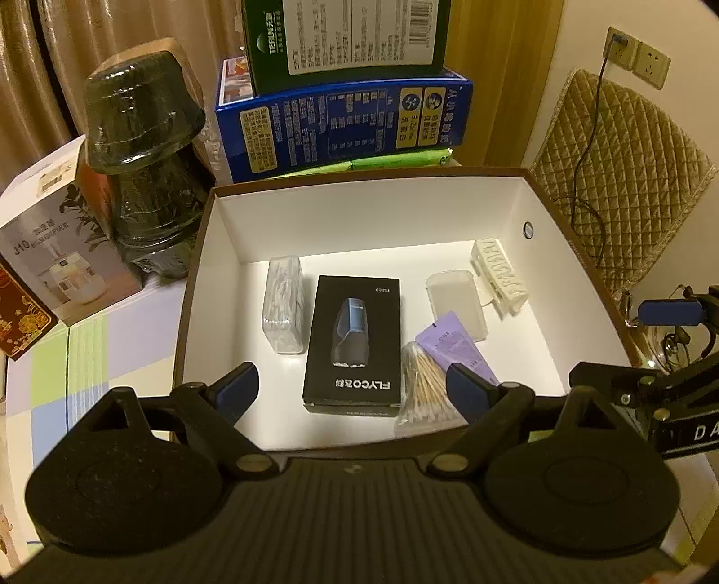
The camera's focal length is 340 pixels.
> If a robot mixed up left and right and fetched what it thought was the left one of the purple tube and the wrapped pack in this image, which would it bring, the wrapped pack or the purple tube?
the purple tube
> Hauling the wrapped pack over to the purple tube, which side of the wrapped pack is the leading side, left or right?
right
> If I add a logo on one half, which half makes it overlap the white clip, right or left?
right
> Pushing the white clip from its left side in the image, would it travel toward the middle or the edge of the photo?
the edge
